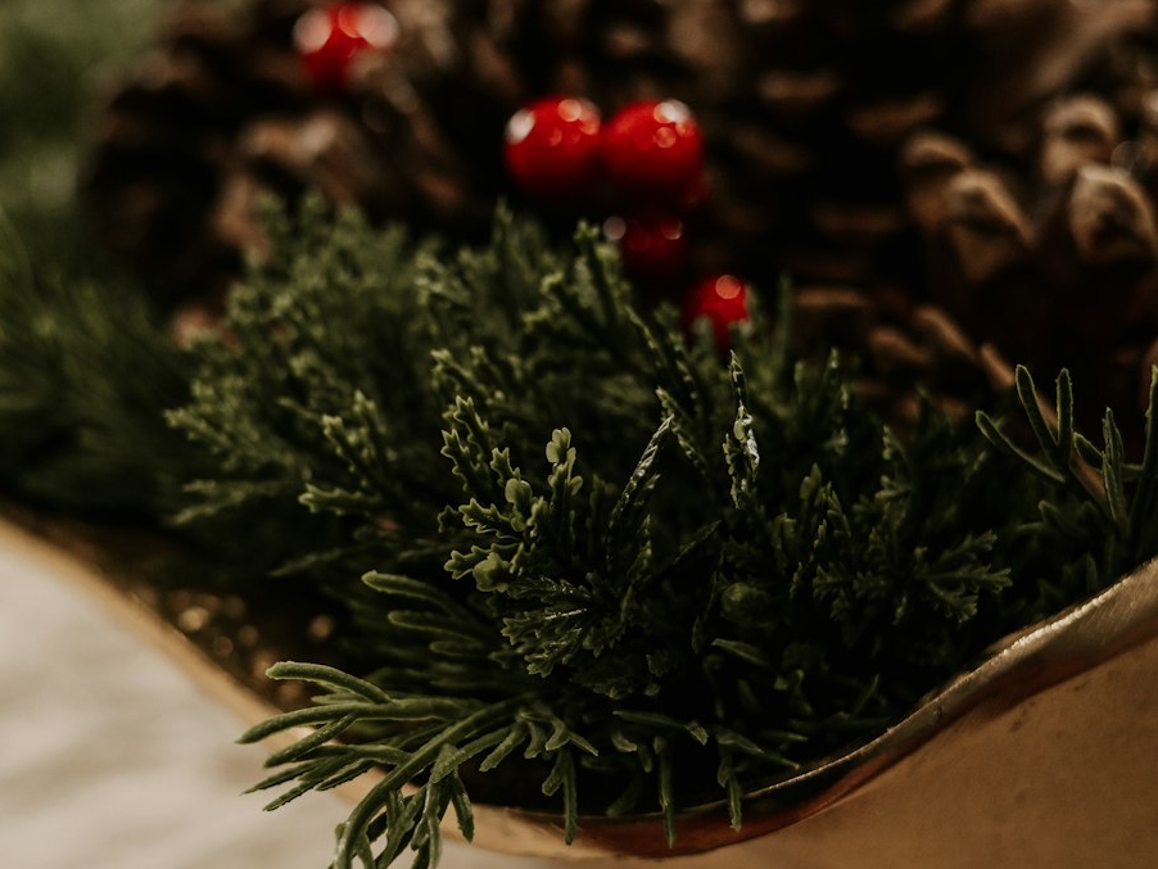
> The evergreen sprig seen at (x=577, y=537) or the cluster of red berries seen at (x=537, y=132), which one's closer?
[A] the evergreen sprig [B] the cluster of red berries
A
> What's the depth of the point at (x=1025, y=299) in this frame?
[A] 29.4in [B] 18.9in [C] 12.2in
C
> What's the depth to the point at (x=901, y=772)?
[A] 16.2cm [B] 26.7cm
B
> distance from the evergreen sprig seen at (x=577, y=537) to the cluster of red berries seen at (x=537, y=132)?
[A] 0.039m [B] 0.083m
B
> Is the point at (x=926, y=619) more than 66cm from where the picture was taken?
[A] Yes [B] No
B
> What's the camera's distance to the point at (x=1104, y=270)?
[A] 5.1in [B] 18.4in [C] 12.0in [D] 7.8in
C
